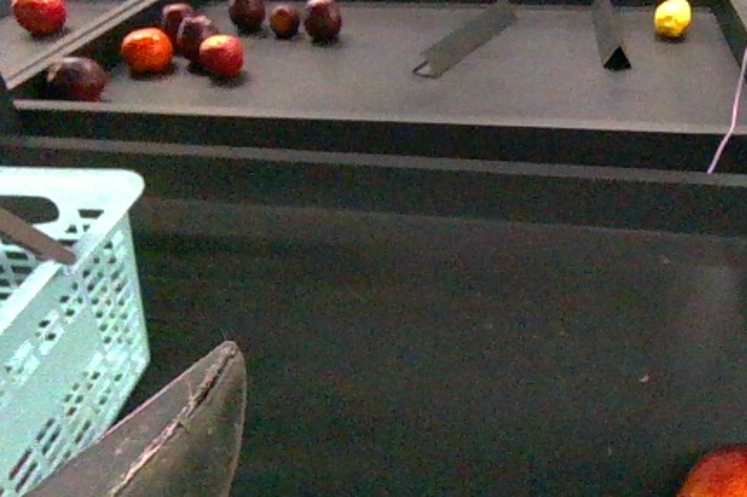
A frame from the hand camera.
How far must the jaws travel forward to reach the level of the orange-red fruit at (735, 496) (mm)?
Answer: 227 millimeters more.
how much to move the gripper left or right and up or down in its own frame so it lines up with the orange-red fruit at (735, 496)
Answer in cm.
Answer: Go 16.7 centimeters to the right and 31.9 centimeters down.
